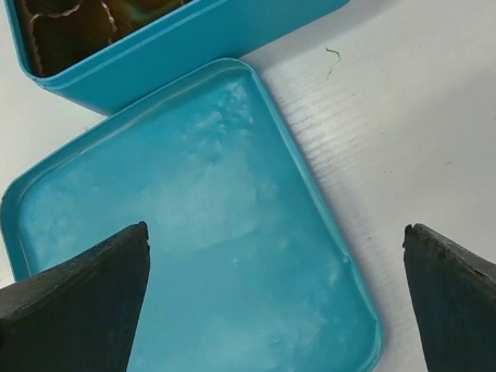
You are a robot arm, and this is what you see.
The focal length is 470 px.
Is the gripper's aim off the teal square lid at <257, 337> by no more than 5 cm? Format: JSON -> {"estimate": false}
How far forward of the tool tip is the teal square lid at <257, 337>, along the tool axis in centimetres? Format: JSON -> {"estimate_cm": 0.9}
